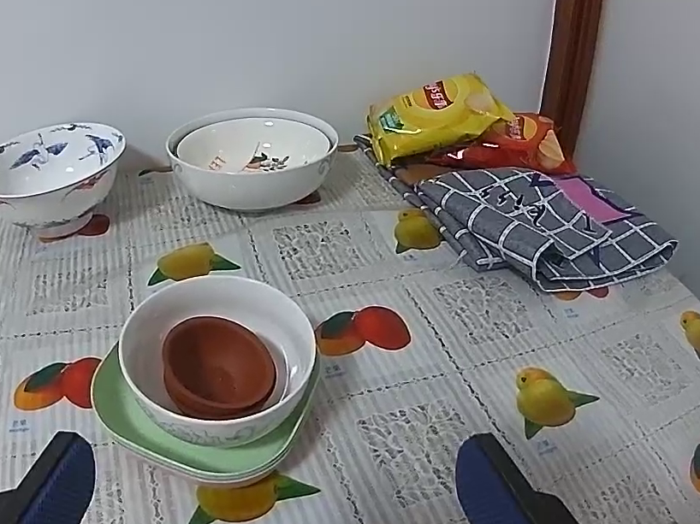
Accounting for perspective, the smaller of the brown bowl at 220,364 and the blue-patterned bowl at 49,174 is the brown bowl.
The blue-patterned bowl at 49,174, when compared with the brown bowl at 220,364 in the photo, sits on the left.
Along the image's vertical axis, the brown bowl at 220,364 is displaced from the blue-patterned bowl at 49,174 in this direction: down.
